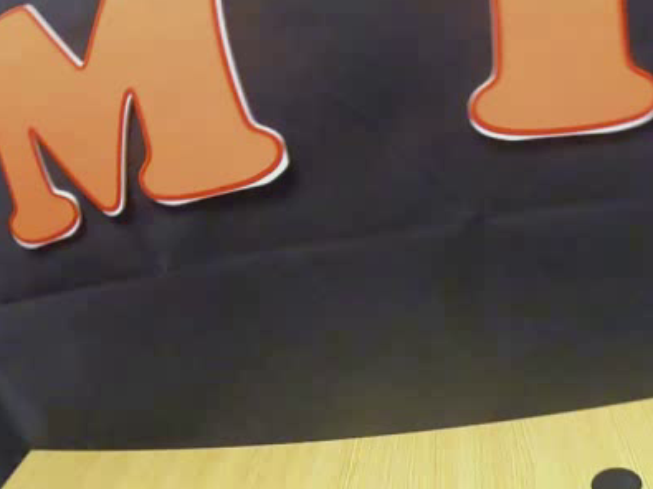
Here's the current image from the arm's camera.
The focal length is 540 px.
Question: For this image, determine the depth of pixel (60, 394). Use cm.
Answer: 46.9

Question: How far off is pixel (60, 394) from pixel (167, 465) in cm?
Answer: 15.8

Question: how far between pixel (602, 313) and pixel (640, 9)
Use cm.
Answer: 22.5

